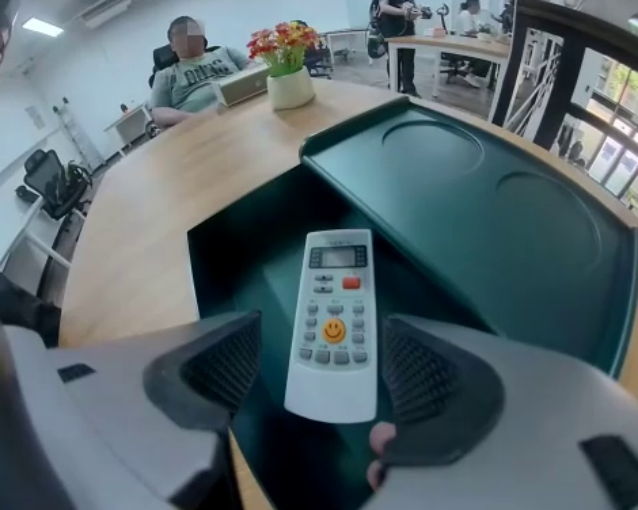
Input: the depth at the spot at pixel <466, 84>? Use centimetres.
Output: Approx. 193.4 centimetres.
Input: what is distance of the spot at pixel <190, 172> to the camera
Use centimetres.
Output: Approx. 31.9 centimetres.
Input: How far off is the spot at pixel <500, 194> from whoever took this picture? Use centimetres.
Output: Approx. 10.2 centimetres.
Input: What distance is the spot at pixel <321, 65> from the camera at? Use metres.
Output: Approx. 2.955 metres.
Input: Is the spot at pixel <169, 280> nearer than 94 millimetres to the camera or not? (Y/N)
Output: N.
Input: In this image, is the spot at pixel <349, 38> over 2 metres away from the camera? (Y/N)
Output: Y.
